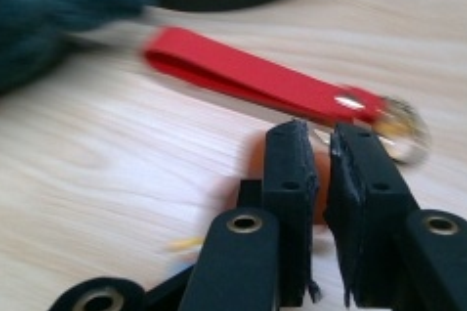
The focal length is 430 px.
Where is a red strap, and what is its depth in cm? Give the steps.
Position in the image: (184, 55)
Endpoints: (148, 43), (374, 119)
Apparent size = √((374 - 148)² + (119 - 43)²) = 238 px
Real size ≈ 10.3 cm
Distance = focal length · real size / apparent size = 430 · 10.3 / 238 = 18.6 cm
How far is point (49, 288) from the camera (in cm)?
13.6
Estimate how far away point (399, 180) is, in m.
0.082
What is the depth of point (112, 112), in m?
0.180
